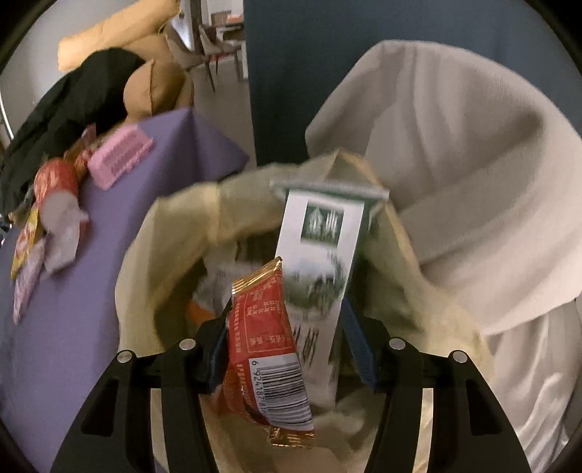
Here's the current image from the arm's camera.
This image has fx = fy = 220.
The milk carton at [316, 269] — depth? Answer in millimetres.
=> Around 144 millimetres
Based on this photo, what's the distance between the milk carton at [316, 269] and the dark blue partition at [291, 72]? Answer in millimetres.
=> Around 253 millimetres
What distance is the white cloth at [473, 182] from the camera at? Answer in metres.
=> Around 0.080 metres
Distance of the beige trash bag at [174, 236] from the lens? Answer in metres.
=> Around 0.149 metres
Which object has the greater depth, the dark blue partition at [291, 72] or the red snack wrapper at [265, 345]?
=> The dark blue partition
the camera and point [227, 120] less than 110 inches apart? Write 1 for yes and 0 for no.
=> 1
